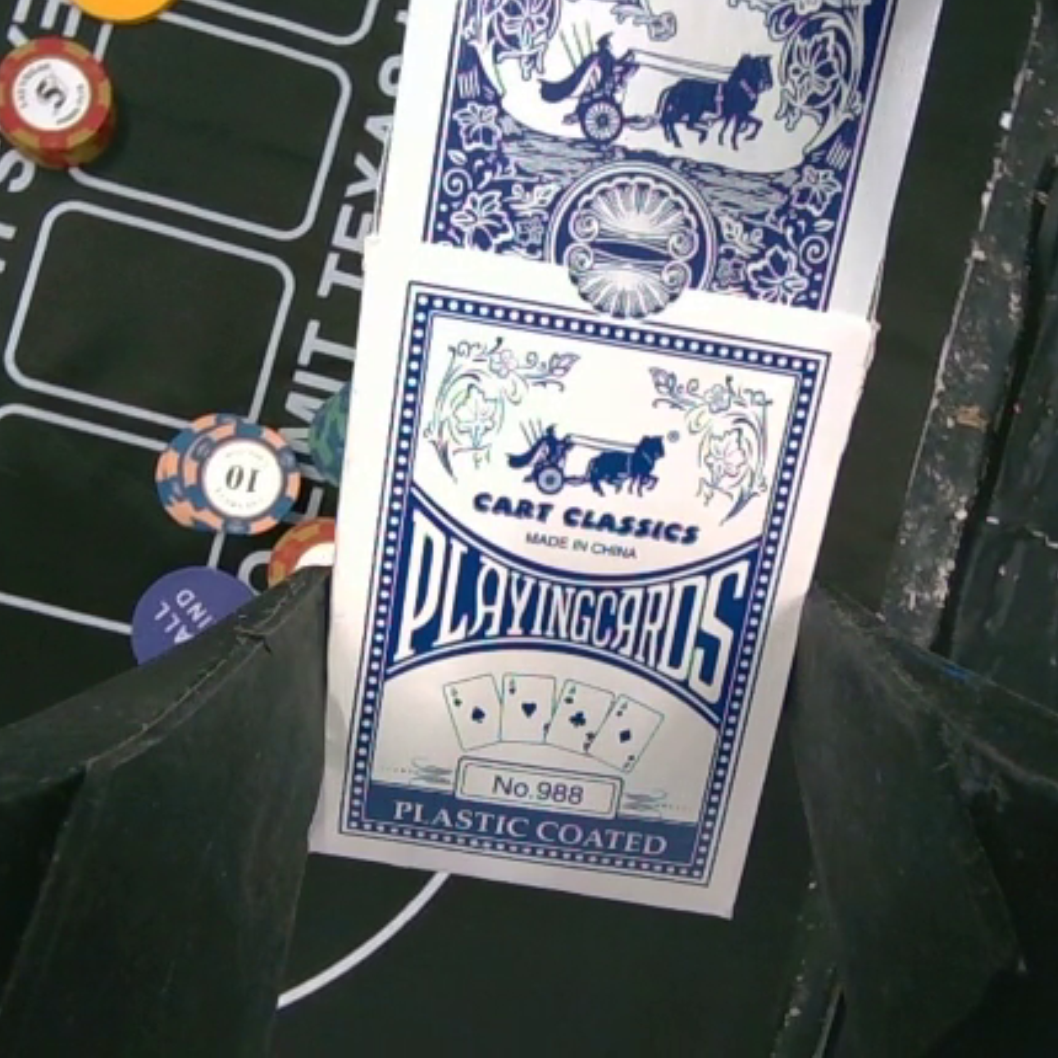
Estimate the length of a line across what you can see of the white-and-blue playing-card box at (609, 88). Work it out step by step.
True size ≈ 6.2 cm
Edges: (404, 54), (909, 138)
Size in pixels = √((909 − 404)² + (138 − 54)²) = 512 px
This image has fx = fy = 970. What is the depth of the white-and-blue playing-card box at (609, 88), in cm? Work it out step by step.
Distance = focal length × true size ÷ size in pixels = 970 × 6.2 ÷ 512 = 11.7 cm
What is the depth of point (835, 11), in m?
0.115
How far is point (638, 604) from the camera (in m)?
0.127
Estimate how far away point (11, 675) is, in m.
0.351
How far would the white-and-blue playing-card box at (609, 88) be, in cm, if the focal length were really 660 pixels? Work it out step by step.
Distance = focal length × true size ÷ size in pixels = 660 × 6.2 ÷ 512 = 8.0 cm
